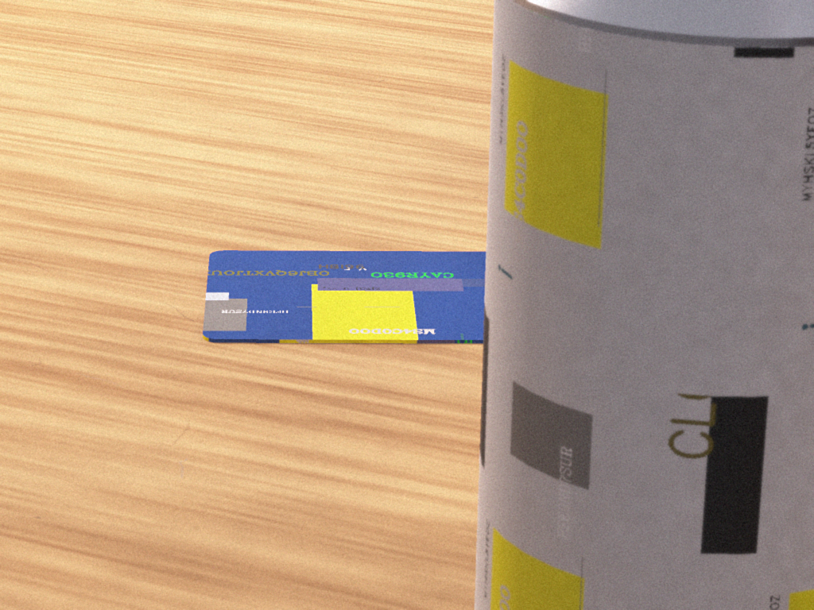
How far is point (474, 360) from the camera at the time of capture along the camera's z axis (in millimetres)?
534

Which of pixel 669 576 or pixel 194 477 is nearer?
pixel 669 576

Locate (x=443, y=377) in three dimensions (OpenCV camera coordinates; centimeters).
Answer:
(0.7, 1.5, 52.5)

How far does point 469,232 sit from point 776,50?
1.087 feet

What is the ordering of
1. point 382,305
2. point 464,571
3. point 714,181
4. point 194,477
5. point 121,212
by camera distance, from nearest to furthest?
point 714,181 < point 464,571 < point 194,477 < point 382,305 < point 121,212

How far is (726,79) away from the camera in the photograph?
0.278 m

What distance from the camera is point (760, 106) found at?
0.279m

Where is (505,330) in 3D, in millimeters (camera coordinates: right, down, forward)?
(12, 3, 306)

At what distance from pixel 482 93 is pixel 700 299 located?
1.412 ft

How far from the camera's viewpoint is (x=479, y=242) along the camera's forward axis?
60.1 cm

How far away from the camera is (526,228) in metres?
0.298

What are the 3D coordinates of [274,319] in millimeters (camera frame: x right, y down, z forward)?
(-28, 3, 551)

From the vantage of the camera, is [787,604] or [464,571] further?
[464,571]

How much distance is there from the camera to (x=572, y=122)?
287 millimetres

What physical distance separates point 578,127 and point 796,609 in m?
0.063

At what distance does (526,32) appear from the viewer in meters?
0.291

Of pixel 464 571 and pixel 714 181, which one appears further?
pixel 464 571

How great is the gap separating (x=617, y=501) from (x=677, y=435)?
0.45 inches

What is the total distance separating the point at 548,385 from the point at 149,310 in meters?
0.266

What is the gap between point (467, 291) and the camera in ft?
1.866

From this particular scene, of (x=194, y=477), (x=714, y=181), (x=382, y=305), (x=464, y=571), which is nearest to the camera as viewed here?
(x=714, y=181)

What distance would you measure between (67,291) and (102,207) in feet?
0.185

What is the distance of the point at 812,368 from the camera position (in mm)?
292
